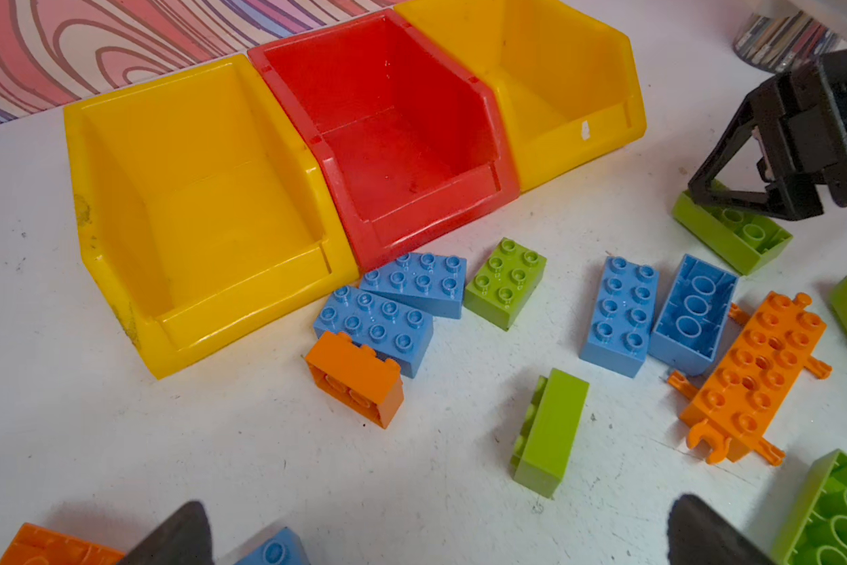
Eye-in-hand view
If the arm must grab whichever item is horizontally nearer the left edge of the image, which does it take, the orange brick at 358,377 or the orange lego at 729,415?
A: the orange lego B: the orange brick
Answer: B
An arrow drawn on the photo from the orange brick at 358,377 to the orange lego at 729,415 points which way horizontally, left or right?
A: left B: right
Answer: B
